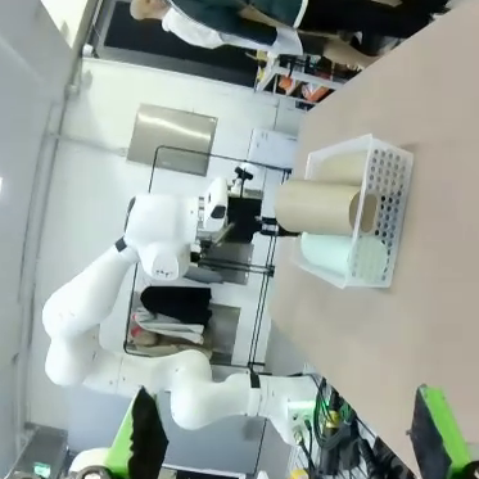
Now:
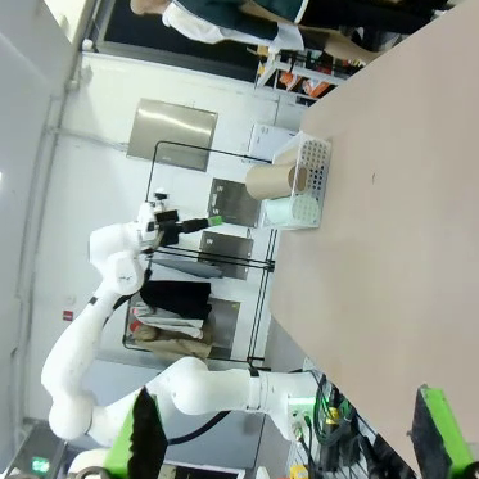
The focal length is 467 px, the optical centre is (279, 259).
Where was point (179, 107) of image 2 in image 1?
[178, 112]
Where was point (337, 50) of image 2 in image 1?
[335, 55]
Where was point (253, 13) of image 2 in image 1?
[252, 18]
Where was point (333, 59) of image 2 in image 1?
[332, 64]
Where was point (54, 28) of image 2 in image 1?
[54, 34]
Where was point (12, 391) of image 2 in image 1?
[13, 396]
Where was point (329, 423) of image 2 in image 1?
[329, 426]
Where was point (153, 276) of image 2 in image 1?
[153, 282]
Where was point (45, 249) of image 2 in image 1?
[46, 254]
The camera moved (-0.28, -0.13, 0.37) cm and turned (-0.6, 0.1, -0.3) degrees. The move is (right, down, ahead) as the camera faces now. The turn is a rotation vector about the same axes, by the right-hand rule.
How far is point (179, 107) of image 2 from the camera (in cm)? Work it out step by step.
Same point in image 1: (178, 112)
Lens distortion: too large to triangulate
Estimated depth: about 421.0 cm
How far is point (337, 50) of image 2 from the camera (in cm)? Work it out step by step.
Same point in image 1: (335, 55)
Lens distortion: too large to triangulate
Estimated depth: about 255.8 cm
